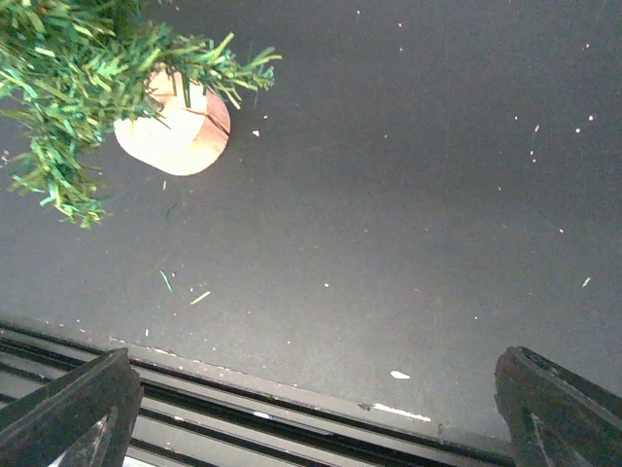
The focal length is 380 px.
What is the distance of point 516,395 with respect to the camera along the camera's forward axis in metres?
0.085

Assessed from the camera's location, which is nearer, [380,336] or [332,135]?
[380,336]

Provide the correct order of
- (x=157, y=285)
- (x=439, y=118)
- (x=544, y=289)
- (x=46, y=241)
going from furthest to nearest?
1. (x=46, y=241)
2. (x=157, y=285)
3. (x=439, y=118)
4. (x=544, y=289)

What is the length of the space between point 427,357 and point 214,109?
0.283 metres

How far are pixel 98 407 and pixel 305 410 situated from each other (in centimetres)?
28.9

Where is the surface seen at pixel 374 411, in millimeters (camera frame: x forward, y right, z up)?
(319, 57, -148)

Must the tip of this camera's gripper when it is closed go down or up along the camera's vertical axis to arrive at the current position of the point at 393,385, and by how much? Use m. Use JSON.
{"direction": "down", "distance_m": 0.092}

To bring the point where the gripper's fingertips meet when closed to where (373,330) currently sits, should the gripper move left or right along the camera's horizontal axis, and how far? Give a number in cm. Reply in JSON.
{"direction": "right", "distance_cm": 5.4}

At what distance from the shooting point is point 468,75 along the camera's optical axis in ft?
1.084

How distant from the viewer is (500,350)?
30.1cm

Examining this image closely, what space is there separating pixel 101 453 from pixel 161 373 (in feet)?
1.041

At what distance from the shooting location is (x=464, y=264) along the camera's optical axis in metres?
0.314

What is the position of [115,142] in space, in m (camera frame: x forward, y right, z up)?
(0.403, -0.205, 0.098)

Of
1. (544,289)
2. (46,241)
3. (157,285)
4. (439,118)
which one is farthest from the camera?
(46,241)

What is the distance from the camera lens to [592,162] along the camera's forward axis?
0.301 m

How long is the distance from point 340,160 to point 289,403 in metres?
0.225

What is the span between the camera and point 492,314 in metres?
0.305

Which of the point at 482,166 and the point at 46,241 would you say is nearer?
the point at 482,166

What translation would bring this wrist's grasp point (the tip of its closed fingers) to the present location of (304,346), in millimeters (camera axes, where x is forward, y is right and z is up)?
(239, -5, -65)

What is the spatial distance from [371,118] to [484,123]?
0.096m

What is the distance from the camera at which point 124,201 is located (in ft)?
1.286

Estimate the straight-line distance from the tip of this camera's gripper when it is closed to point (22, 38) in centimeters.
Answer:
15.8

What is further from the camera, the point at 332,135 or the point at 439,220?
the point at 332,135

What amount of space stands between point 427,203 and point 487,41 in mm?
153

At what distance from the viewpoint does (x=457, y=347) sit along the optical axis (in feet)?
1.010

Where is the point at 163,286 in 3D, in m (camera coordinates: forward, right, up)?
(0.371, -0.140, -0.051)

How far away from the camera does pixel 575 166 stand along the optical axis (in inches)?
11.95
